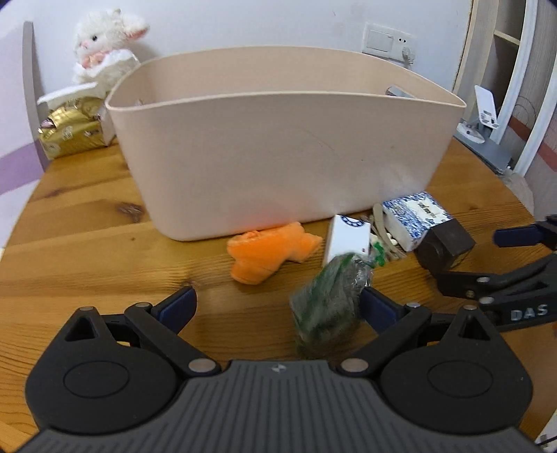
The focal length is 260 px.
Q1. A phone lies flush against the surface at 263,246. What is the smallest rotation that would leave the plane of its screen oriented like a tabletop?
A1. 20°.

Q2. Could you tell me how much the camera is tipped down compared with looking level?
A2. 47°.

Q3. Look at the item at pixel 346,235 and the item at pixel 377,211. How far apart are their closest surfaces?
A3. 0.01 m.

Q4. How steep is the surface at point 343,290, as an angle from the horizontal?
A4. 35°.

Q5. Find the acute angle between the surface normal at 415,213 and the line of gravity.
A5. 1°.

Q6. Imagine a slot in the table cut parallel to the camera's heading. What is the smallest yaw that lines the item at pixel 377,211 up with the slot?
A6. 27°.

